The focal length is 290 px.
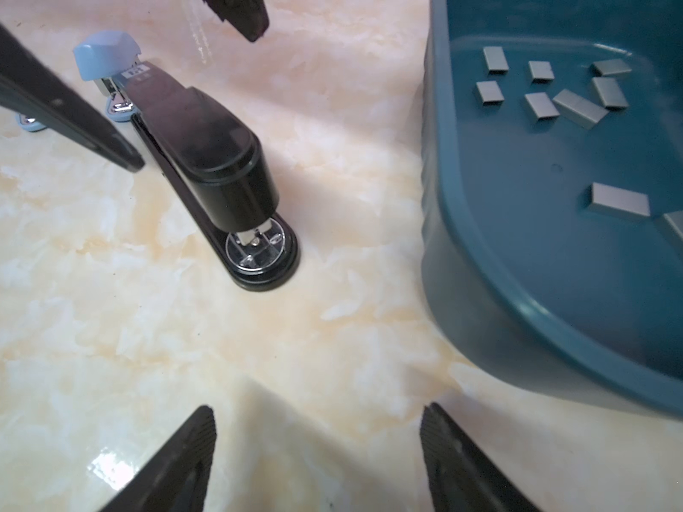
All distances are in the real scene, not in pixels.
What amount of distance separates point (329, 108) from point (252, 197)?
4.90 inches

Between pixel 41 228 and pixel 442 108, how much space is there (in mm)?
209

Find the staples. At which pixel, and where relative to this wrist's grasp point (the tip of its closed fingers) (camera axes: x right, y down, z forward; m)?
[582,109], offset (0.148, -0.130, 0.087)

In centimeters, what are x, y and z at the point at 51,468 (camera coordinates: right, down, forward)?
(-11.2, 7.6, 10.0)

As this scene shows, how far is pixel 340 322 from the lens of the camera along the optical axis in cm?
12.9

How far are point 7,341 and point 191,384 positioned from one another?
93 mm

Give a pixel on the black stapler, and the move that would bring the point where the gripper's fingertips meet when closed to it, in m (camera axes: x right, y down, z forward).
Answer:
(214, 155), offset (-0.031, -0.081, -0.005)

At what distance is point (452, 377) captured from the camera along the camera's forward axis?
120 mm

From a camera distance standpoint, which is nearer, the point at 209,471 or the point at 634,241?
the point at 209,471

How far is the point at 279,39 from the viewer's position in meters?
0.23

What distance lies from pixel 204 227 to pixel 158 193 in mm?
42

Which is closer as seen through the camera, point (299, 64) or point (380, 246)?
point (380, 246)

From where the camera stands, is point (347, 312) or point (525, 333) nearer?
point (525, 333)

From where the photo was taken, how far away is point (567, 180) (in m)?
0.16

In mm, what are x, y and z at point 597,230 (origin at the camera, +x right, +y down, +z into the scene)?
(122, -12, 149)

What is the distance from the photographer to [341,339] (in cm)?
12.6

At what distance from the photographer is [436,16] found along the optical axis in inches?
4.57

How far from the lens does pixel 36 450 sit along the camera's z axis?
0.10m

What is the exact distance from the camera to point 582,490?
0.348ft
